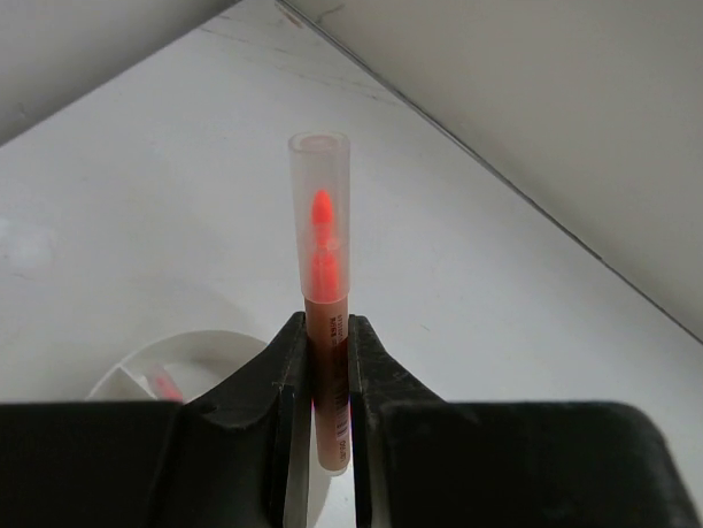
**How much distance lies between the orange marker @ x=319, y=222 and point x=286, y=231, point to point, in centimetres? Leave out the unit.**
34.8

**How far away from the viewer does the orange marker @ x=319, y=222 sit, in centimetres? Leave out the unit.**
9.5

**The white divided tub @ x=200, y=350 vs point x=286, y=231: is the first one nearer the camera? True or false?**
True.

**What depth would a depth sensor at the camera report for point x=232, y=104, in centimetres? Leave out the unit.**
47.7

**Compute the norm of the vector from the white divided tub @ x=200, y=350 to point x=7, y=267. I need it in centimetres. Leave out the unit.**
17.5

**How much more depth does point x=109, y=128 have than point x=7, y=267, in centimetres? Leave out the unit.**
8.1

